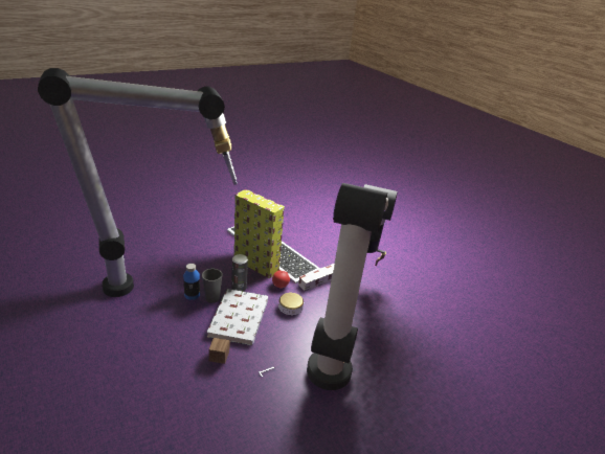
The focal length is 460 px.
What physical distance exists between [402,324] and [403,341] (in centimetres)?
7.8

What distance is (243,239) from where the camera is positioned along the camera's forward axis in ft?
5.632

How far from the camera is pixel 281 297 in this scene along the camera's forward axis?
158.2 centimetres

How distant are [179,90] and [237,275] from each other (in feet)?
2.084

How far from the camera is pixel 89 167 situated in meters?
1.318

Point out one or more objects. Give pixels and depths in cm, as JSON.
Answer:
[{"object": "can", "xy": [240, 272], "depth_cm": 158.5}, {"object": "bottle", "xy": [192, 282], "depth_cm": 154.4}, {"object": "box", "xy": [259, 231], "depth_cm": 164.9}]

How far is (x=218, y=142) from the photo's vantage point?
1.429 meters

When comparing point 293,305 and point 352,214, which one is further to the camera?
point 293,305

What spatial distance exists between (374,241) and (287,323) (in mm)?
410

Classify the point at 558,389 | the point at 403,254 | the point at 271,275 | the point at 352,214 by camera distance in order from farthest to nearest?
the point at 403,254 → the point at 271,275 → the point at 558,389 → the point at 352,214

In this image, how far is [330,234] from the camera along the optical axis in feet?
6.601

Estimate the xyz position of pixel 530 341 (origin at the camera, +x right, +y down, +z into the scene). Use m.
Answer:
(0.768, 0.387, 1.563)

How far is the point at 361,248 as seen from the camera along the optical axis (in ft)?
3.708

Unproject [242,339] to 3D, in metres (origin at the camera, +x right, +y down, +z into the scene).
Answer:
(-0.186, 0.348, 1.430)

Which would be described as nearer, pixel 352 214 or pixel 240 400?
pixel 352 214

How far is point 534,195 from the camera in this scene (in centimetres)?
254.4

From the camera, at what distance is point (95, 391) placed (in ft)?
4.082

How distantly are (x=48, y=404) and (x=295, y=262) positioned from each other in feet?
3.037
